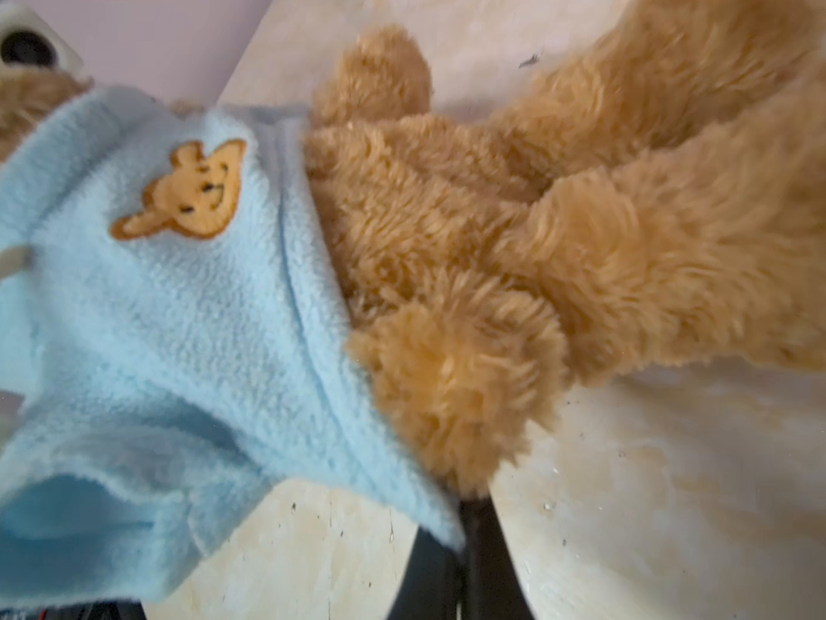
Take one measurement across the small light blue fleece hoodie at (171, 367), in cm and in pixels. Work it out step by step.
True size ~ 12.6 cm
Endpoints: (125, 88), (203, 557)
Size in pixels = sqrt((203 - 125)**2 + (557 - 88)**2) = 475 px
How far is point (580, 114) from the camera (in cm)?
13.9
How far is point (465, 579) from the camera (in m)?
0.064
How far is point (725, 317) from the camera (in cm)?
8.8
